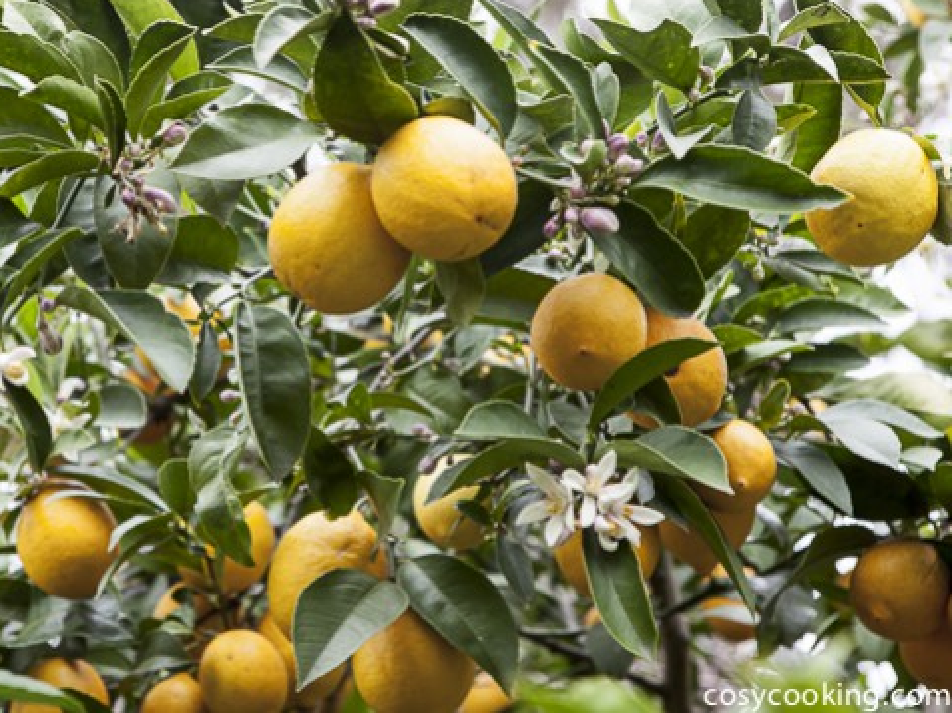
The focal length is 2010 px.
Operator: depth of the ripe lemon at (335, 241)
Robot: about 879 millimeters
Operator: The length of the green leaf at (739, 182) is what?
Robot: about 91 millimeters
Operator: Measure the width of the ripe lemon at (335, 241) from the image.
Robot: about 63 millimeters
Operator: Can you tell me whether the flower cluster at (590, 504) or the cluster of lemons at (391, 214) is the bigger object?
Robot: the cluster of lemons
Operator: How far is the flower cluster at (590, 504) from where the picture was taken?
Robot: about 957 millimeters
